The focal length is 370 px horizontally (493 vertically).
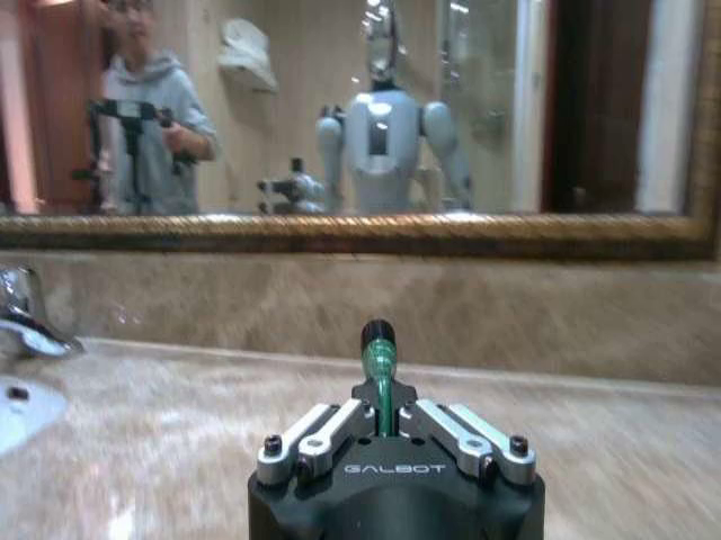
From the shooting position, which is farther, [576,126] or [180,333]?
[576,126]

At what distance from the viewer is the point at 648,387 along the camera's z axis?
1.572 feet

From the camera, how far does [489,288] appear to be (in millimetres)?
524

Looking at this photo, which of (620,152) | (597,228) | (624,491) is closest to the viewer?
(624,491)

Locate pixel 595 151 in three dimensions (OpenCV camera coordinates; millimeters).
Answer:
(789, -320, 1222)

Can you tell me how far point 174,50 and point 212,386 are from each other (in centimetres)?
171.6

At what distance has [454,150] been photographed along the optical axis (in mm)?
1237

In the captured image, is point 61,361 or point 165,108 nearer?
point 61,361

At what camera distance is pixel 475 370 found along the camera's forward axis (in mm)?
541

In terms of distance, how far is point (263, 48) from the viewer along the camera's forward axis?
2.141 meters

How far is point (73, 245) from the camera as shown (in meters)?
0.699

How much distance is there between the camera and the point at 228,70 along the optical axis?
2046 millimetres

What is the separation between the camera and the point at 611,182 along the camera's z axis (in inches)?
43.78

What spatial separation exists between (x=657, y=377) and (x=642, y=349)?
0.035 m

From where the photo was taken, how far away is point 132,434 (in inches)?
16.90

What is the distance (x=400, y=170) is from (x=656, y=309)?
86.4 cm

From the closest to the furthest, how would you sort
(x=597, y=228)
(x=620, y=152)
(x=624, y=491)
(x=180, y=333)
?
(x=624, y=491) < (x=597, y=228) < (x=180, y=333) < (x=620, y=152)

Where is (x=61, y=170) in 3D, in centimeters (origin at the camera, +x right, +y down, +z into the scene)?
(-144.3, -38.8, 175.1)

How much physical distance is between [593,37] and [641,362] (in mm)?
1092

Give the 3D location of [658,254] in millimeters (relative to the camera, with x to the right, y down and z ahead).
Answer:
(391, -23, 475)

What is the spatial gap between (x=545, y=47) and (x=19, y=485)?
1641mm

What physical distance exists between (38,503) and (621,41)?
4.772ft

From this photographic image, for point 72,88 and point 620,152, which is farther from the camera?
point 72,88
